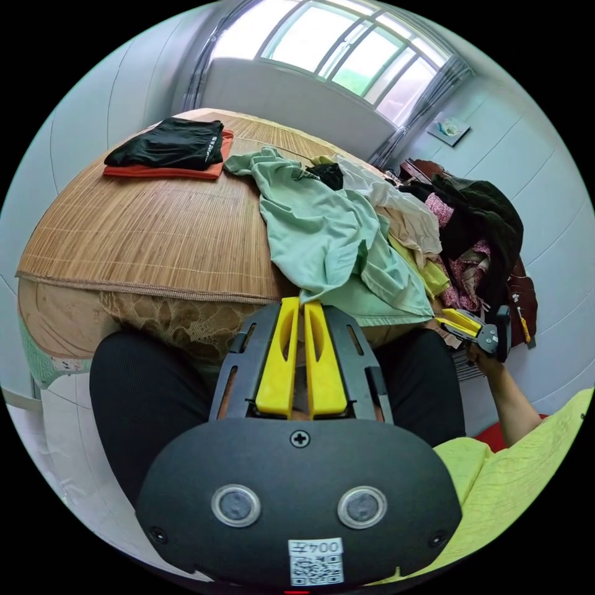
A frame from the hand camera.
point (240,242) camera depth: 296mm.
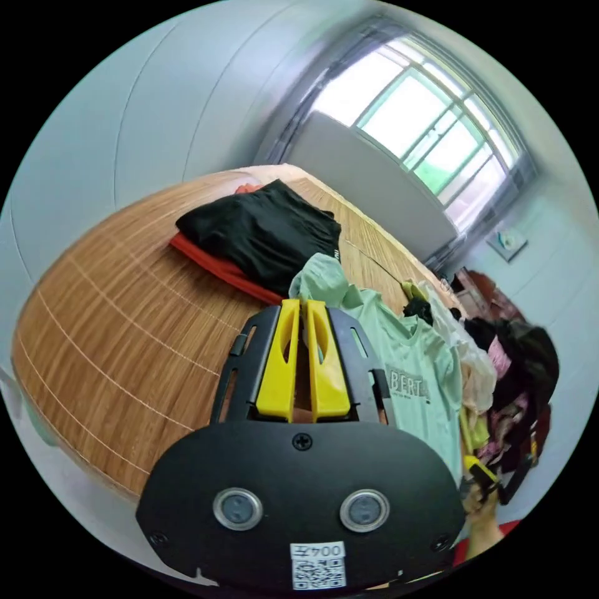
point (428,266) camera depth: 2208mm.
